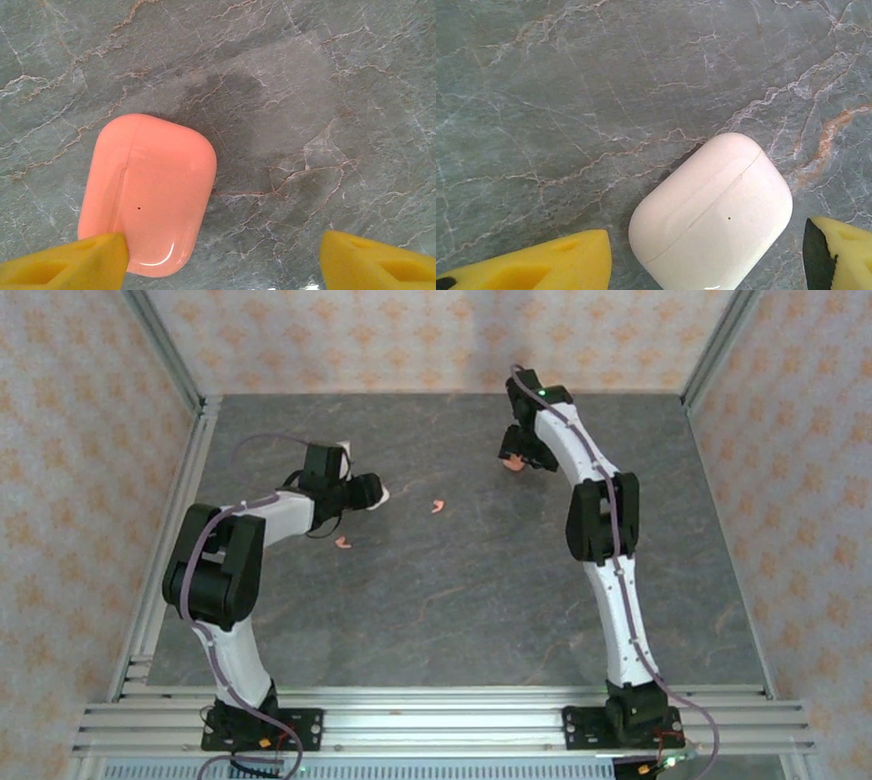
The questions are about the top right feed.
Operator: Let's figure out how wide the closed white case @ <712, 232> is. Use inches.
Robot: Approximately 2.3 inches.
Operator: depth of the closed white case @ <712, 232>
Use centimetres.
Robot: About 11.5 centimetres.
